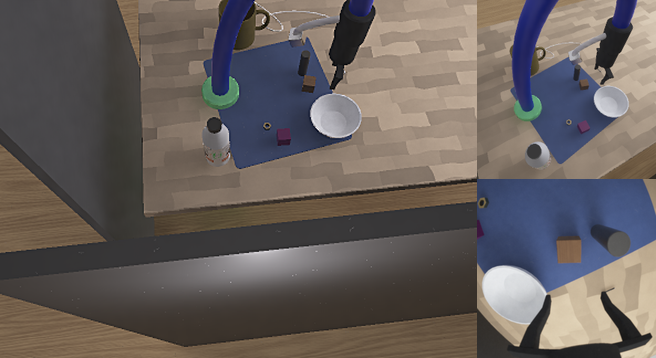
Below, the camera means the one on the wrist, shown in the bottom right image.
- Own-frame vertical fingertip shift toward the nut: Up.
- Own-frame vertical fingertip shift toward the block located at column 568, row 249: Up.
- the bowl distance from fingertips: 122 millimetres.
